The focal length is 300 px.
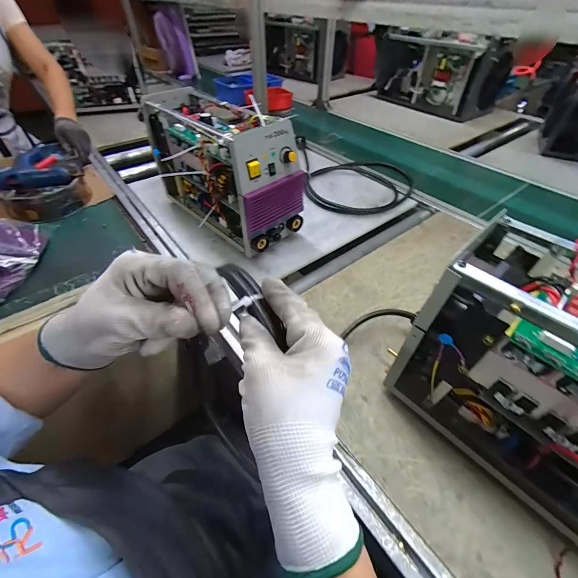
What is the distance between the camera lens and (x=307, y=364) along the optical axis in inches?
6.98

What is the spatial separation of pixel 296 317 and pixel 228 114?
59.8cm

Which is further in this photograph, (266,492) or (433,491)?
(433,491)

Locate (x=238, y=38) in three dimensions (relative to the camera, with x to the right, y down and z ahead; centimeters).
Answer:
(-35.8, -177.0, 208.7)

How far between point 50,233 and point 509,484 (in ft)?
3.002

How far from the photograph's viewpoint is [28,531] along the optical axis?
0.598 ft

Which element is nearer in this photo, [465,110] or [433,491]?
[433,491]

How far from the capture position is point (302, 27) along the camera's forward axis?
65.85 inches

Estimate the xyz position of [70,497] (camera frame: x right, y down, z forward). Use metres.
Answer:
(-0.156, 0.149, 0.211)

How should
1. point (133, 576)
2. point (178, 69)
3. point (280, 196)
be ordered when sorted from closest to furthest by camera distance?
point (133, 576) → point (280, 196) → point (178, 69)

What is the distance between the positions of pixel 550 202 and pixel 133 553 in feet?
3.625

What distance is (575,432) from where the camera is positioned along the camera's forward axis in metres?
0.274

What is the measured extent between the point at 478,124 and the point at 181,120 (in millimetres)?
1319

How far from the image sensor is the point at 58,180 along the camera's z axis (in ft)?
2.198

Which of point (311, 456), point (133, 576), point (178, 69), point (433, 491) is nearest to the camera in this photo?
point (311, 456)

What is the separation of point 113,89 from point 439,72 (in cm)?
141.0

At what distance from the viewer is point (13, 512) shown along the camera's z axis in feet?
0.617

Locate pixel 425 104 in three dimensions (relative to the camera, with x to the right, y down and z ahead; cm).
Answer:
(66.8, -90.1, 144.7)

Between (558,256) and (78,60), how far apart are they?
1558 millimetres

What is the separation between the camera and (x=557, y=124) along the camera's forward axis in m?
1.014

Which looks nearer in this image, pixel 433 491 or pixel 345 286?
pixel 433 491

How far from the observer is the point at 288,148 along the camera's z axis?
0.549 metres

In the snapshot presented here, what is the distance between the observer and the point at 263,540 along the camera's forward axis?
1.275ft
